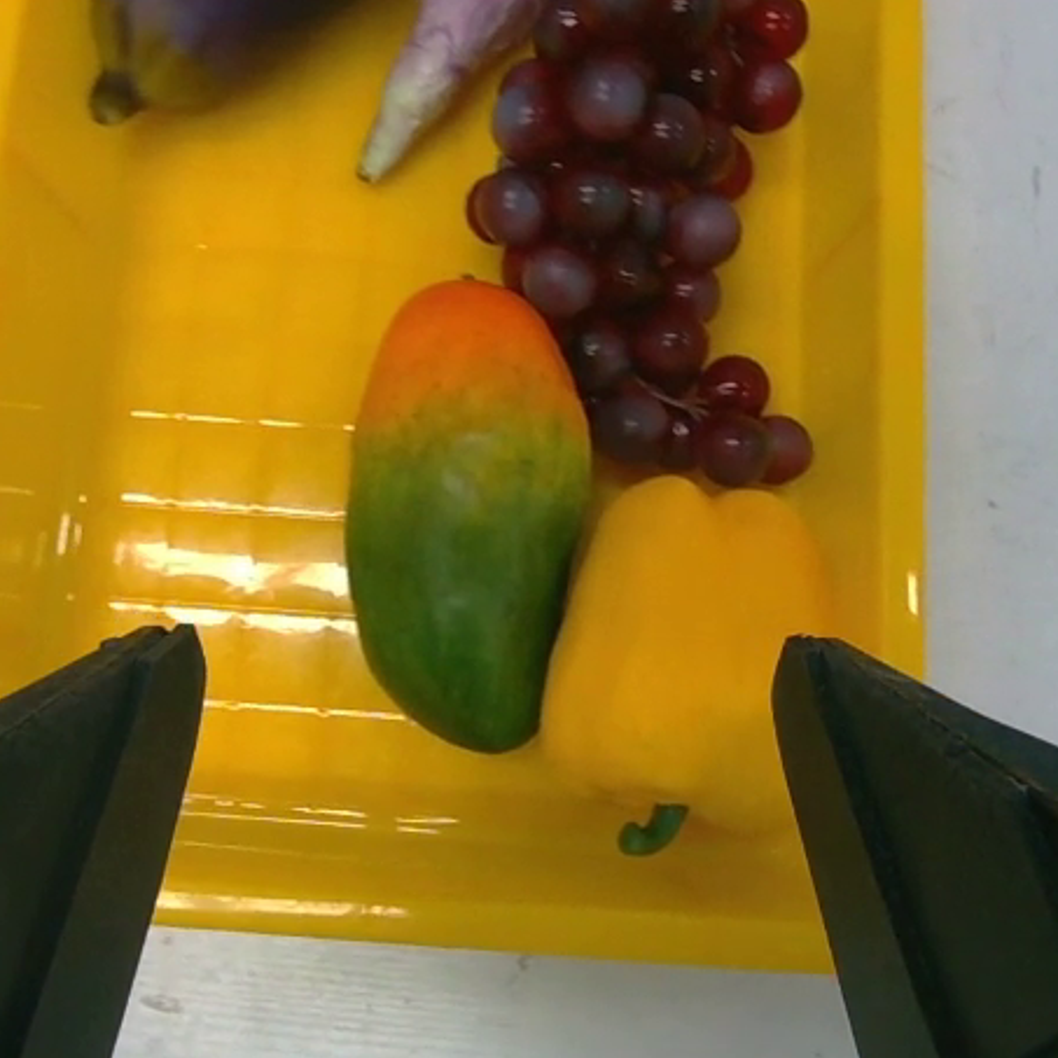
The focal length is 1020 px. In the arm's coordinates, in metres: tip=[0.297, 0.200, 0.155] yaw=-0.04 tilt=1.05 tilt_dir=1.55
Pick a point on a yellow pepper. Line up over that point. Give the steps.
Yellow pepper: at (692, 643)
Where the gripper would land: (498, 671)
Offset right in the image ≈ 0.044 m
Offset up in the image ≈ 0.006 m
Image right, in the arm's axes = (cos(yaw), sin(yaw)) = (cos(-0.04), sin(-0.04)) = (0.999, -0.040)
Image up, in the arm's axes = (-sin(yaw), cos(yaw)) = (0.040, 0.999)
Move = offset right · image right + offset up · image up = 0.044 · (0.999, -0.040) + 0.006 · (0.040, 0.999) = (0.044, 0.004) m
Target = tip + move = (0.297, 0.200) + (0.044, 0.004) = (0.341, 0.204) m
Distance to move = √(0.044² + 0.004²) = 0.044 m
Lined up before moving (within 0.02 m)? 0.044 ≥ 0.02, so no
